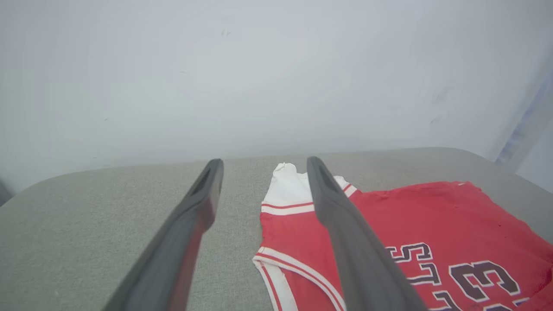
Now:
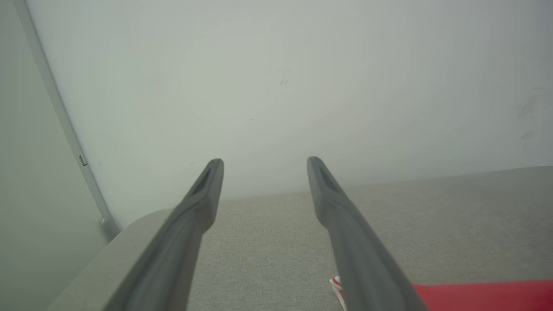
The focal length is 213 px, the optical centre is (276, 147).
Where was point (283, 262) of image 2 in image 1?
[208, 236]
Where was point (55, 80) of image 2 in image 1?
out of view
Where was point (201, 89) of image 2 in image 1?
[116, 24]
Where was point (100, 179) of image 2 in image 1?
out of view
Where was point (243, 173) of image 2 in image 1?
[172, 135]
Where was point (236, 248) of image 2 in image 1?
[154, 222]
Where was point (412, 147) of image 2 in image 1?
[346, 120]
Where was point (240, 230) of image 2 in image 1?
[161, 201]
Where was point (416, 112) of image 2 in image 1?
[353, 87]
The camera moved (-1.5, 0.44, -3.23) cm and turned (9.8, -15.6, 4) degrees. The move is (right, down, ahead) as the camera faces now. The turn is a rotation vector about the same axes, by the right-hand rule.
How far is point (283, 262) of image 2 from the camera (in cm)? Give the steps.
Match in image 1: (208, 236)
Lens distortion: small
Corrected for the turn = (208, 236) rotated by (-9.8, 15.6, -4) degrees = (273, 280)
Parallax in y = 280 - 262 = 18 px
Pixels from centre = 280 - 147 = 133 px
Depth = (focal length × move down - pixels from centre × move ahead) / parallax = (213 × 0.44 - 133 × (-3.23)) / 18 = (93.72 - (-429.59)) / 18 = 523.31 / 18 = 29.1 cm
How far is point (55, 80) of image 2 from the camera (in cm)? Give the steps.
Match in image 1: out of view, so can't triangulate
Depth ≈ 58.4 cm
